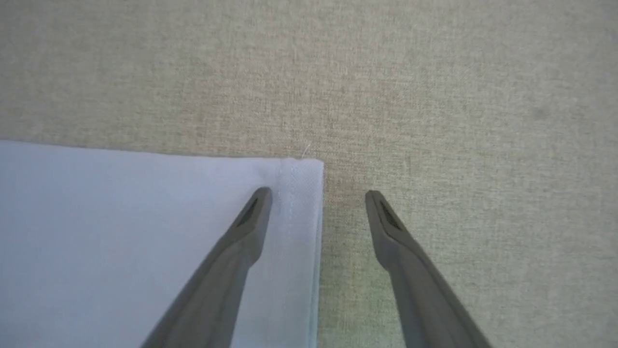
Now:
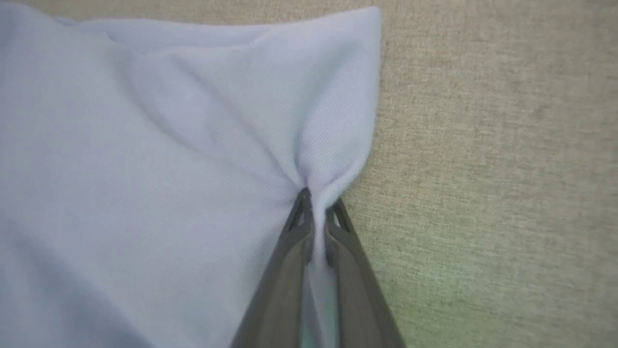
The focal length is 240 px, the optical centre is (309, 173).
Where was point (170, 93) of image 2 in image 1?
out of view
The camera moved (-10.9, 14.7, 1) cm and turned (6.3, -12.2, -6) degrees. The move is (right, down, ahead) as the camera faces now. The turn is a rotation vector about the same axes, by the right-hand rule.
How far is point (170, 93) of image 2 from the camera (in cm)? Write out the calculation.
Match in image 1: out of view, so can't triangulate
Depth ≈ 11.4 cm
